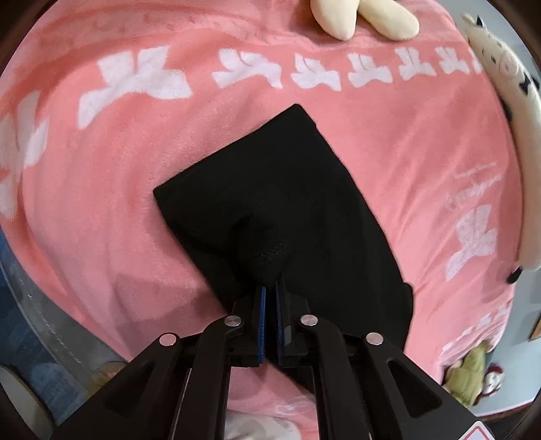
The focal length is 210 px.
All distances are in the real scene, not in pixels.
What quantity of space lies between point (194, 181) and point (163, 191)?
0.90 inches

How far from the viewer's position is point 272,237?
0.441 feet

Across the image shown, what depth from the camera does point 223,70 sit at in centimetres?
17.8

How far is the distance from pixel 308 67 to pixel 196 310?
38.9cm

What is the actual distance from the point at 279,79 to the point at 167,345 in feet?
1.020

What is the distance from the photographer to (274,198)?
0.496ft

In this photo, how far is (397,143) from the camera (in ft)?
1.152

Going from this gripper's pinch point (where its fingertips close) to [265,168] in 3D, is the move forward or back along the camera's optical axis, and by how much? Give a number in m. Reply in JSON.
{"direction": "forward", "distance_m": 0.023}

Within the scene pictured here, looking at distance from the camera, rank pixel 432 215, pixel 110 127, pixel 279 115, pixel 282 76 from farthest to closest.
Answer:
pixel 432 215 → pixel 282 76 → pixel 279 115 → pixel 110 127

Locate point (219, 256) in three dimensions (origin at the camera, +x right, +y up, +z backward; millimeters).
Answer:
(-34, -19, -136)

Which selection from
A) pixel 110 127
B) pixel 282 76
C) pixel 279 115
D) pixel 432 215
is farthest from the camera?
pixel 432 215

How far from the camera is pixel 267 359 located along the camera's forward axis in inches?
6.15

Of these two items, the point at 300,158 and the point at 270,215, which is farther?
the point at 300,158

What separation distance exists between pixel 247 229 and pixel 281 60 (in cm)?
28.6

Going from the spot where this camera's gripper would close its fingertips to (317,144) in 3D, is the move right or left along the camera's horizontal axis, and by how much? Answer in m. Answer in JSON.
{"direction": "right", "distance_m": 0.042}

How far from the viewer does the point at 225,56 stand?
0.184 metres

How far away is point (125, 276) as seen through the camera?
0.117 m

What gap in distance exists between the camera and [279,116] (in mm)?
169

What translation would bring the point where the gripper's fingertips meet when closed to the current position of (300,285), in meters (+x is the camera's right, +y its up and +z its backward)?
(0.023, -0.009, -0.024)

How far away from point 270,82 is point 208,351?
0.926 feet

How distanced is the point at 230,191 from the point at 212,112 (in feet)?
0.284

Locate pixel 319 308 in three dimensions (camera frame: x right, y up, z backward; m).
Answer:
(0.040, -0.066, -0.161)

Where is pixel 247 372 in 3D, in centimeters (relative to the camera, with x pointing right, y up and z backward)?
(-2.1, -12.8, -15.3)

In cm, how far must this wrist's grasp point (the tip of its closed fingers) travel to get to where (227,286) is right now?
3.1

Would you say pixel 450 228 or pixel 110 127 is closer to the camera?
pixel 110 127

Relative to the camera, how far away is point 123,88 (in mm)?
113
